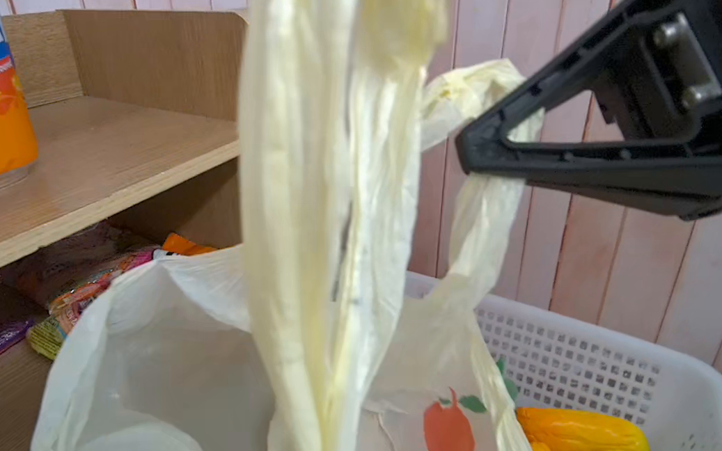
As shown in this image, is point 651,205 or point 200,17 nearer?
point 651,205

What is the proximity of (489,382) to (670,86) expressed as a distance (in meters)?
0.107

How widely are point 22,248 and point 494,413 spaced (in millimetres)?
224

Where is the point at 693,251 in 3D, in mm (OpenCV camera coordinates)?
(414, 30, 622)

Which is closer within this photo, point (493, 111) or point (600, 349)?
point (493, 111)

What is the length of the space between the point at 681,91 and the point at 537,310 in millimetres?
402

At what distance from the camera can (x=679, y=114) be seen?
0.493ft

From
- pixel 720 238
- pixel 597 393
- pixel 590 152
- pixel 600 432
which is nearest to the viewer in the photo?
pixel 590 152

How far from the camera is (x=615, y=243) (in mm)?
667

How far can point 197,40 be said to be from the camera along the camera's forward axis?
36.7 cm

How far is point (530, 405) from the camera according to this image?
0.546m

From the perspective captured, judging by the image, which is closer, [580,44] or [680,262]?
[580,44]

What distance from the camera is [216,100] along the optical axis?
1.250ft

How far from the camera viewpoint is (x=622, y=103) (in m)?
0.172

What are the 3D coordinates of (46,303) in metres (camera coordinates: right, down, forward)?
(-0.272, 0.062, 0.385)

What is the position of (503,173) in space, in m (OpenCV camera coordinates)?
(0.047, -0.016, 0.161)

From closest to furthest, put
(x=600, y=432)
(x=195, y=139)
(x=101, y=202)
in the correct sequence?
(x=101, y=202) < (x=195, y=139) < (x=600, y=432)

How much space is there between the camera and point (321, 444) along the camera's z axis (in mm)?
79

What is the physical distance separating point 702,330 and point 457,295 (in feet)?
2.101

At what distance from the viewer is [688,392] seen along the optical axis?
1.517 ft

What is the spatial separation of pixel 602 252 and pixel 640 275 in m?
0.053

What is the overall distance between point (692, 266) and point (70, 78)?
0.760 m

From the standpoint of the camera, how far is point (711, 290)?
0.626 metres
